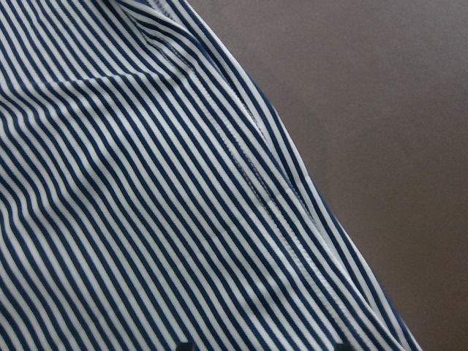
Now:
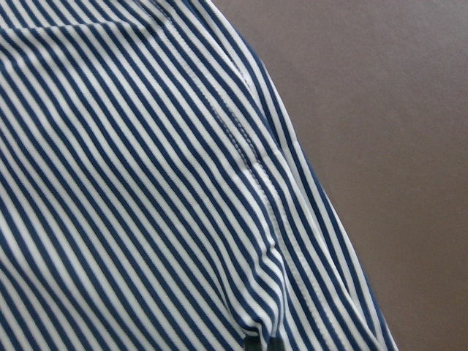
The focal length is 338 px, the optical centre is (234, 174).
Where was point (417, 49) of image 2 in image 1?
[419, 85]
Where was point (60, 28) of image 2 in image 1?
[97, 79]
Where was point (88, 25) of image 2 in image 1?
[121, 76]
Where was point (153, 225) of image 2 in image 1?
[183, 252]
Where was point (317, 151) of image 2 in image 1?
[327, 182]
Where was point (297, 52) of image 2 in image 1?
[308, 91]
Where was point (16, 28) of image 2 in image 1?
[60, 79]
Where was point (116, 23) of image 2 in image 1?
[145, 74]
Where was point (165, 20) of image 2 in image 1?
[189, 71]
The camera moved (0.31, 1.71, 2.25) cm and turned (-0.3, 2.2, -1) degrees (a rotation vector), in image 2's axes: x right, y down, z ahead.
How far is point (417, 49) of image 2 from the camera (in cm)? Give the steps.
In image 1: (419, 85)
Lens distortion: small
Without the rotation = (419, 85) rotated by (0.3, -2.2, 1) degrees = (404, 88)
Parallax in y = 88 - 49 = 39 px
Pixels from centre = 88 - 174 = -86 px
Depth = (focal length · move down - pixels from centre · move ahead) / parallax = (338 · 1.71 - (-86) · 2.25) / 39 = (577.98 - (-193.5)) / 39 = 771.48 / 39 = 19.8 cm
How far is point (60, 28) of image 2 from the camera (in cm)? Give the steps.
In image 1: (97, 79)
Lens distortion: small
Without the rotation = (97, 79) rotated by (0.3, -2.2, 1) degrees = (83, 73)
Parallax in y = 73 - 28 = 45 px
Pixels from centre = 73 - 174 = -101 px
Depth = (focal length · move down - pixels from centre · move ahead) / parallax = (338 · 1.71 - (-101) · 2.25) / 45 = (577.98 - (-227.25)) / 45 = 805.23 / 45 = 17.9 cm
